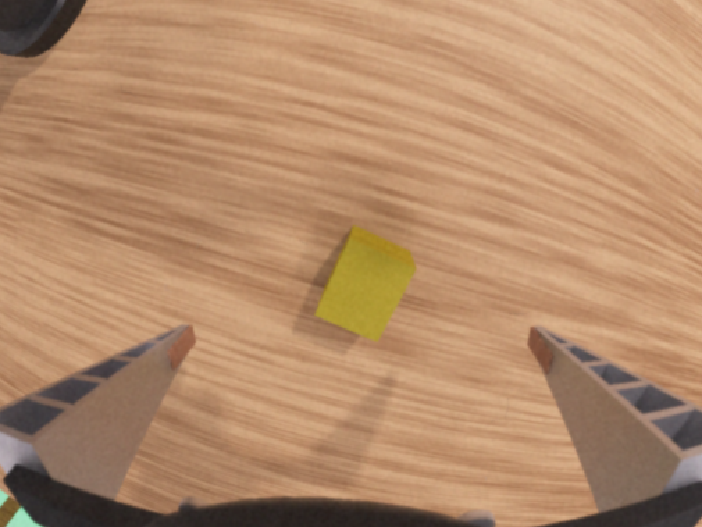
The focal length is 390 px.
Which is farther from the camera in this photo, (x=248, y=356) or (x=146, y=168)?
(x=248, y=356)

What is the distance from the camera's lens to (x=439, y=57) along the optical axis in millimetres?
157

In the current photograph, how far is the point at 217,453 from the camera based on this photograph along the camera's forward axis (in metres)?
0.231

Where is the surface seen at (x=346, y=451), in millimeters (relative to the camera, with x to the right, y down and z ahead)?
(-3, 117, 222)

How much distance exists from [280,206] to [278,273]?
3.4cm

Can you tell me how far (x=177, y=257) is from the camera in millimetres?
192

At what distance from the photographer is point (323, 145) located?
0.566ft

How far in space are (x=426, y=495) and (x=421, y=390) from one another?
0.095 meters

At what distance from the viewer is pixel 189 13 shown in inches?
6.12

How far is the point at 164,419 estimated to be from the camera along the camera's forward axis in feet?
0.739

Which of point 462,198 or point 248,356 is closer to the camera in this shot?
point 462,198

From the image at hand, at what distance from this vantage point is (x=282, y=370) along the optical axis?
0.680 feet

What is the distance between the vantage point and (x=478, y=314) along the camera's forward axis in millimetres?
192

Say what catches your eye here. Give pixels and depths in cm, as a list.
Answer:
- block (366, 284): 15.9 cm

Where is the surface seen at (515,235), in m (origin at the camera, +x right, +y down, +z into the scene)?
(0.081, -0.014, 0.179)

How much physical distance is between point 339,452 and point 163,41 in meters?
0.257

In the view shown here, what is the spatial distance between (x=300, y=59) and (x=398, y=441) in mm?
217
